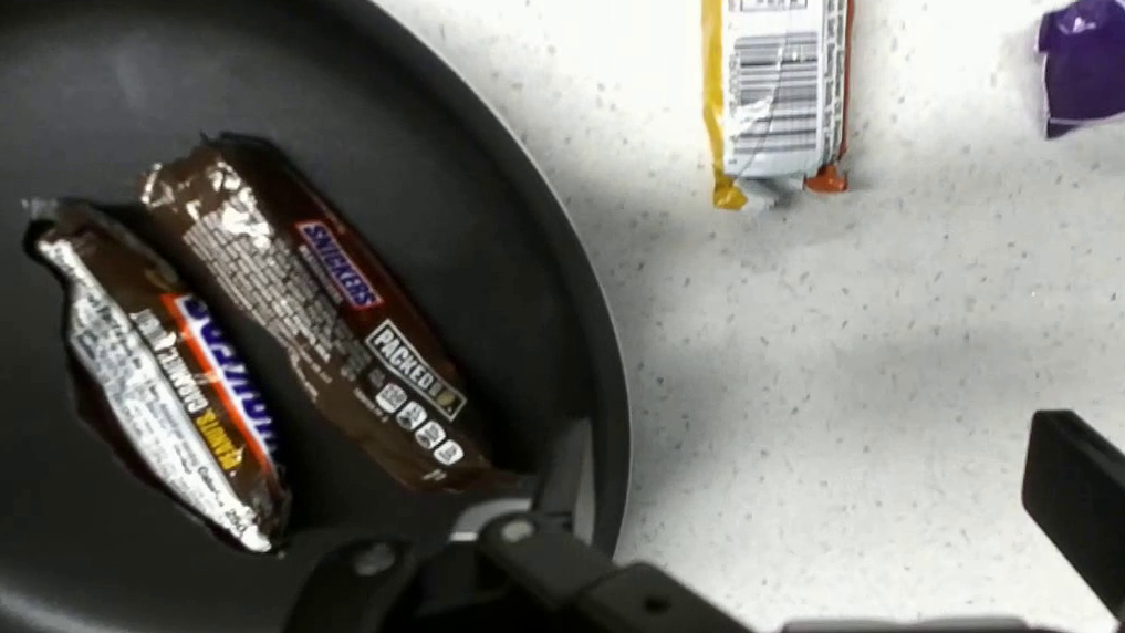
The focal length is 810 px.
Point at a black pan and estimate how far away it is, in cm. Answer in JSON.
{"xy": [112, 615], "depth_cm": 29.1}
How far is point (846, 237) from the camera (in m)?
0.272
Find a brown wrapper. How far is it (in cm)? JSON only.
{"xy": [283, 256], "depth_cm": 22.9}
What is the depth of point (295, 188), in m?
0.238
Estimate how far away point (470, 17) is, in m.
0.236
